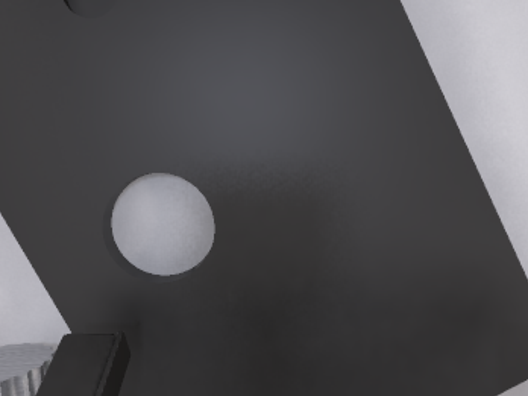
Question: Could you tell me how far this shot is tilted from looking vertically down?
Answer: 5 deg.

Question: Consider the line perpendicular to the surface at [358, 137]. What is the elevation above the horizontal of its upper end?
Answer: 90 deg.

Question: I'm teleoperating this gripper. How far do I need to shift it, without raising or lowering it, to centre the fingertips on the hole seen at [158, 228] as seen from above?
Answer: 5.2 centimeters.

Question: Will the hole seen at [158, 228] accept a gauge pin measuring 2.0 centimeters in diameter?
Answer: Yes.

